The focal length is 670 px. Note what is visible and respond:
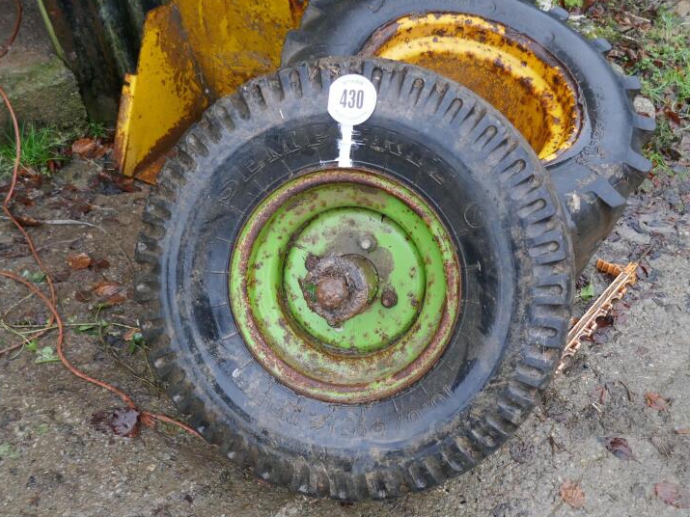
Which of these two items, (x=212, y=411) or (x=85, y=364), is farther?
(x=85, y=364)

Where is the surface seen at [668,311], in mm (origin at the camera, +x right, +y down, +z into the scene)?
(1579, 257, 3195)

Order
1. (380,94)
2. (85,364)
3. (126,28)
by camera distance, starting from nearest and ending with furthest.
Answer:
(380,94) < (85,364) < (126,28)

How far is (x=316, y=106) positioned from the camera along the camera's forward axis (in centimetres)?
215

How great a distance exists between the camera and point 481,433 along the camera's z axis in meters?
2.06

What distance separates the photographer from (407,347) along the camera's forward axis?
2.28 meters

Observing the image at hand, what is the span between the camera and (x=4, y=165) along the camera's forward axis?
371 centimetres

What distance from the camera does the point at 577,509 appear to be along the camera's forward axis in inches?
93.3

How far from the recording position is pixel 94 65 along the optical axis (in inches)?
150

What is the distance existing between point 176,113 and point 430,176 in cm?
199

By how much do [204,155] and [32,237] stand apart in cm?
153

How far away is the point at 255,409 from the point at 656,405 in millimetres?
1703

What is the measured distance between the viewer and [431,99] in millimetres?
2083

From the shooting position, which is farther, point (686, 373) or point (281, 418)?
point (686, 373)

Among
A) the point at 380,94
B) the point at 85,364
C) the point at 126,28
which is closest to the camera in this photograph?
the point at 380,94

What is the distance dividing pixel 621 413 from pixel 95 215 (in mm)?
2668

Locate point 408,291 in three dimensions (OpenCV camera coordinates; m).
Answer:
(0.22, 0.11, 2.30)

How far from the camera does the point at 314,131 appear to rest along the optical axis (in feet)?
7.09

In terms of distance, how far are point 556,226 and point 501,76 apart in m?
1.23

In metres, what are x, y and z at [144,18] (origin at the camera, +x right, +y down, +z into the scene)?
(-1.05, -1.26, 3.67)

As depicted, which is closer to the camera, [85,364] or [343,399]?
[343,399]

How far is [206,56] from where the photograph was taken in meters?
3.67

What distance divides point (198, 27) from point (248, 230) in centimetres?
172
